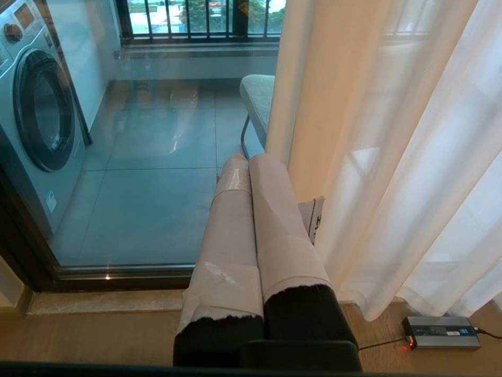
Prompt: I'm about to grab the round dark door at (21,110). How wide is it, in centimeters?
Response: roughly 13.9 centimeters

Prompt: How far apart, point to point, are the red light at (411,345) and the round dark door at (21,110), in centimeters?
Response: roughly 139.6 centimeters

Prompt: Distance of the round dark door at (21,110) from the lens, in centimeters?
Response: roughly 79.9 centimeters

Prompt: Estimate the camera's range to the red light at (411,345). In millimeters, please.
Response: roughly 1182 millimeters

